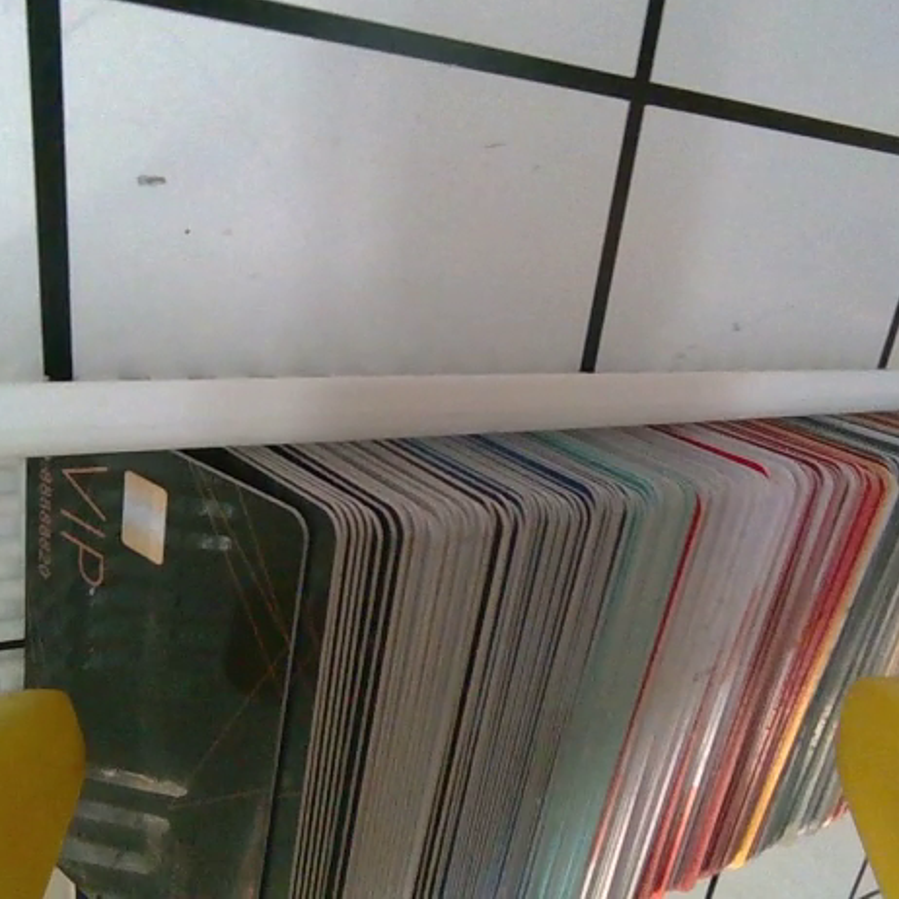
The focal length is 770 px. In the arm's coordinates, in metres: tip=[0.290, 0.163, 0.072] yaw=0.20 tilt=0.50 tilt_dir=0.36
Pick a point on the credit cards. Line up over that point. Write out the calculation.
Credit cards: at (592, 647)
Spot straight below the gripper: (439, 707)
Offset right in the picture: about 0.023 m
Offset up in the picture: about 0.002 m
Picture right, in the arm's axes = (cos(yaw), sin(yaw)) = (cos(0.20), sin(0.20)) = (0.980, 0.199)
Picture up, in the arm's axes = (-sin(yaw), cos(yaw)) = (-0.199, 0.980)
Move = offset right * picture right + offset up * picture up = 0.023 * (0.980, 0.199) + 0.002 * (-0.199, 0.980) = (0.022, 0.007) m
Target = tip + move = (0.290, 0.163) + (0.022, 0.007) = (0.312, 0.170) m
Distance to move = sqrt(0.022^2 + 0.007^2) = 0.023 m
Lined up before moving (within 0.02 m)? 0.023 >= 0.02, so no
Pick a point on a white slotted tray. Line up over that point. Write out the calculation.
White slotted tray: at (399, 409)
Spot straight below the gripper: (439, 707)
Offset right in the picture: about 0.003 m
Offset up in the picture: about 0.035 m
Picture right, in the arm's axes = (cos(yaw), sin(yaw)) = (cos(0.20), sin(0.20)) = (0.980, 0.199)
Picture up, in the arm's axes = (-sin(yaw), cos(yaw)) = (-0.199, 0.980)
Move = offset right * picture right + offset up * picture up = 0.003 * (0.980, 0.199) + 0.035 * (-0.199, 0.980) = (-0.004, 0.035) m
Target = tip + move = (0.290, 0.163) + (-0.004, 0.035) = (0.286, 0.198) m
Distance to move = sqrt((-0.004)^2 + 0.035^2) = 0.035 m
Lined up before moving (within 0.02 m)? 0.035 >= 0.02, so no
